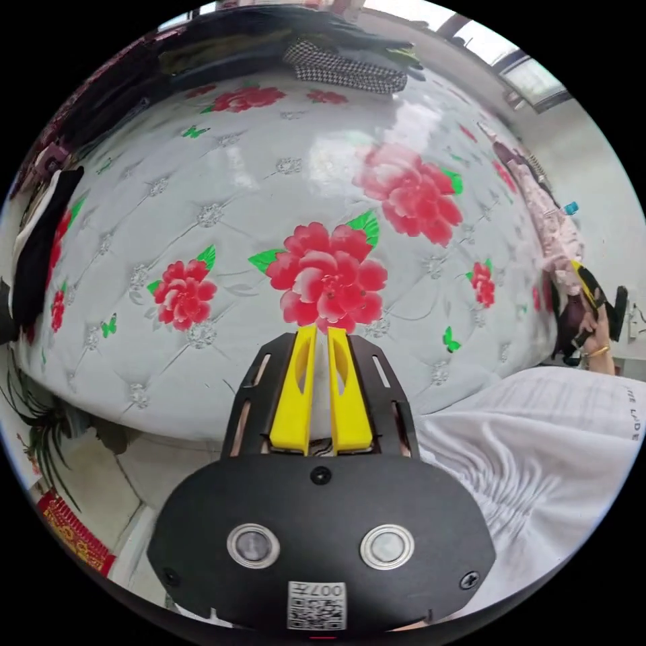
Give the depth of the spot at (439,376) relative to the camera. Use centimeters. 21.0
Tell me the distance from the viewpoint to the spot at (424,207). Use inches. 8.3
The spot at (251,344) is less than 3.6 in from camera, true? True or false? false
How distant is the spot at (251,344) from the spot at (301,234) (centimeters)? 12.2
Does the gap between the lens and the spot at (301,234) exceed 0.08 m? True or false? true
